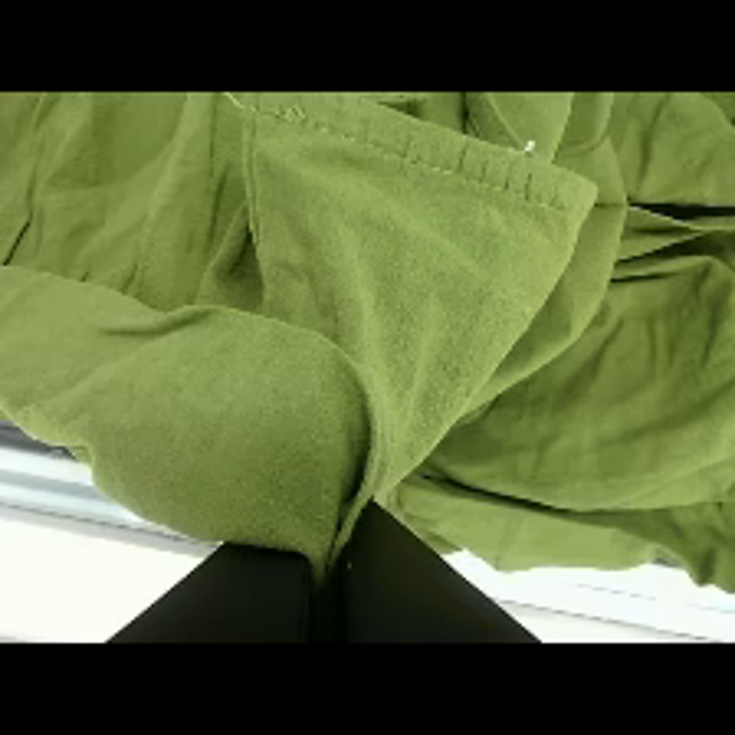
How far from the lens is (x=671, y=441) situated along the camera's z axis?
13.75 inches

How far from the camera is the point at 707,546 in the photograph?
1.271 ft

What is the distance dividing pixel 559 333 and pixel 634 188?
71 mm

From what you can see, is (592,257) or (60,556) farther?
(60,556)

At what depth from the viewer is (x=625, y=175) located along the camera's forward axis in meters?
0.33

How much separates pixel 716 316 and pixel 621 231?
67 mm

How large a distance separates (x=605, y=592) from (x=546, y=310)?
0.17 meters

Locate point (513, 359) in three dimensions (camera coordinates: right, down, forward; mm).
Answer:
(87, -21, 335)

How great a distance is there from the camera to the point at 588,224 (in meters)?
0.32

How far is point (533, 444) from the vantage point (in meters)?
0.38

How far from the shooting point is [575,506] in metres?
0.37

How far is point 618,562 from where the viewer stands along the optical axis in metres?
0.38

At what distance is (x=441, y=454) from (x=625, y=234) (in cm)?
13.6

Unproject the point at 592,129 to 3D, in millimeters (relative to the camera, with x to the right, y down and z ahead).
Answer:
(114, -115, 314)

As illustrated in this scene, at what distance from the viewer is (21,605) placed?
1.554 ft

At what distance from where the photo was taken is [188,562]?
44.6 cm

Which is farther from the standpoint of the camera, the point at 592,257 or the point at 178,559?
the point at 178,559

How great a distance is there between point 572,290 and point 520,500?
0.11 m

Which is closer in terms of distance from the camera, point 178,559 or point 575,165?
point 575,165

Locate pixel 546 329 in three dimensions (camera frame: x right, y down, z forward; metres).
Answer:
(0.100, -0.034, 0.331)

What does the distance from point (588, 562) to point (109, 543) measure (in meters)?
0.27
